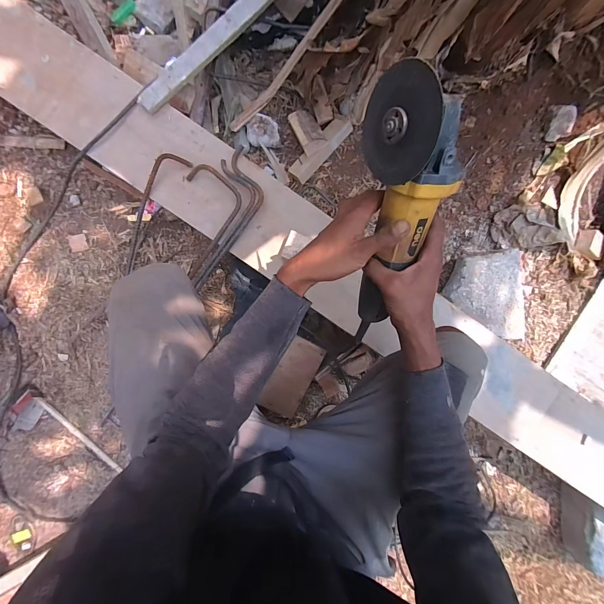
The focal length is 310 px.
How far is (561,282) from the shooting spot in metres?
0.838

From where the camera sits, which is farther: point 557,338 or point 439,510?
point 557,338

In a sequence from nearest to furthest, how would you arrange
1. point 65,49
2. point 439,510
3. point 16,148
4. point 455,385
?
point 439,510 < point 455,385 < point 65,49 < point 16,148

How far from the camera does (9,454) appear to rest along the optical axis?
2.330 ft

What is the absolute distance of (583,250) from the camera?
0.816 m

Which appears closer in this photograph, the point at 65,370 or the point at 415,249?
the point at 415,249

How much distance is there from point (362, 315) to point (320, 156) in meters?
0.465

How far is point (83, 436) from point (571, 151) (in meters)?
1.405

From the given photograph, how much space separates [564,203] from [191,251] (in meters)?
0.991

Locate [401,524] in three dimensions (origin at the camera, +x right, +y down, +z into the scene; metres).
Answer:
(0.128, 0.287, 0.394)

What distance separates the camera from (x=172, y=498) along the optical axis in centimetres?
26.9

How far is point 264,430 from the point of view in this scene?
45.3 centimetres

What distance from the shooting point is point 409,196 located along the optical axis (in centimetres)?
30.7

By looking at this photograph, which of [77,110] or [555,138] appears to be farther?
[555,138]

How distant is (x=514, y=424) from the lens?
683 mm

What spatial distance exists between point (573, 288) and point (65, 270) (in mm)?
1315

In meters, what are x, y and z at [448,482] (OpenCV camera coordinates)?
(0.170, 0.209, 0.354)

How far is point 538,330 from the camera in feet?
2.759

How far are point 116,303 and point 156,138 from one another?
398 mm

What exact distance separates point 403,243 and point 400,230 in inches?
2.10

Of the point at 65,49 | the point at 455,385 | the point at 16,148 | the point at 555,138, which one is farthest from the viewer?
the point at 555,138

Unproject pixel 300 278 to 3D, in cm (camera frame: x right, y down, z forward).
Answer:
(-0.2, -2.7, 33.9)

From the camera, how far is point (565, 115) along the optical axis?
2.451 ft
